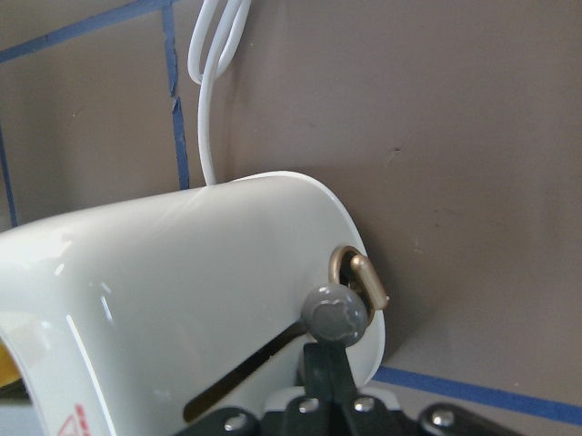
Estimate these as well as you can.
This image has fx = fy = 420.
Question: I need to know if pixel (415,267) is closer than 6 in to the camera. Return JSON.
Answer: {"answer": false}

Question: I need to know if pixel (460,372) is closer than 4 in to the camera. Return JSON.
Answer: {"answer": false}

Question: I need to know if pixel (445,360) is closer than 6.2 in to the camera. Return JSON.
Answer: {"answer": false}

